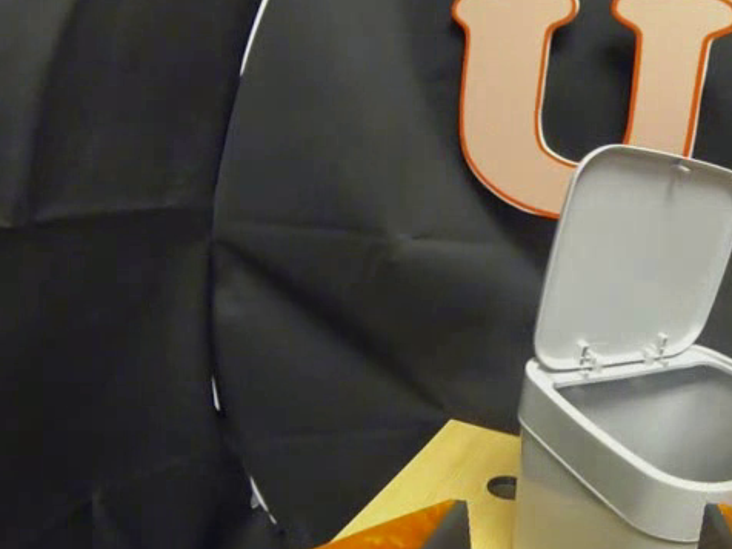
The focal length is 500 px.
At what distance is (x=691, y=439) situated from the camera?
42.6 centimetres

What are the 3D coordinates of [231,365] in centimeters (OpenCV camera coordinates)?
(-24.4, 16.7, 82.6)

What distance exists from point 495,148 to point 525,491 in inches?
18.40

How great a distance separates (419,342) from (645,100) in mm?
498

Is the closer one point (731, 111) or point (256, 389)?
point (731, 111)

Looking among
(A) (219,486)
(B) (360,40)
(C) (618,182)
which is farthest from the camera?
(A) (219,486)

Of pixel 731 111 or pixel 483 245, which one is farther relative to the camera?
pixel 483 245

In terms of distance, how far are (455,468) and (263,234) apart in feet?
1.614

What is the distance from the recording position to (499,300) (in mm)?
666

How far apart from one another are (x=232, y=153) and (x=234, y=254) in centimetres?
17.9

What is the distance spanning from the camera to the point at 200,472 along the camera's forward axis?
2.539 ft

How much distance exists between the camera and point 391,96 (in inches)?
25.60

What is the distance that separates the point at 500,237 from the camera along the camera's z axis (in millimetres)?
648

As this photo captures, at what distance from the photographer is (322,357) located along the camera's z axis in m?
0.789

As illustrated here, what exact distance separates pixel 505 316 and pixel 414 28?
1.600 ft

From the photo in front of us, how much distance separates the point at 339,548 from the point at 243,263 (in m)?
0.694

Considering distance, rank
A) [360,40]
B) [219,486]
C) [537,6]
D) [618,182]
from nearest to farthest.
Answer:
[618,182] → [537,6] → [360,40] → [219,486]

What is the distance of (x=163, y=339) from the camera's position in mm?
706

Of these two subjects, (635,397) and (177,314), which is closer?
(635,397)

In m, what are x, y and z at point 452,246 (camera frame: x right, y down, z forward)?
(0.119, -0.043, 0.671)

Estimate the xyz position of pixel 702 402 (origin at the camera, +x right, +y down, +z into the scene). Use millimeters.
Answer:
(344, 162, 416)

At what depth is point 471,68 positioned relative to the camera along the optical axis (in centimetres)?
59.7

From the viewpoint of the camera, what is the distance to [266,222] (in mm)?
760
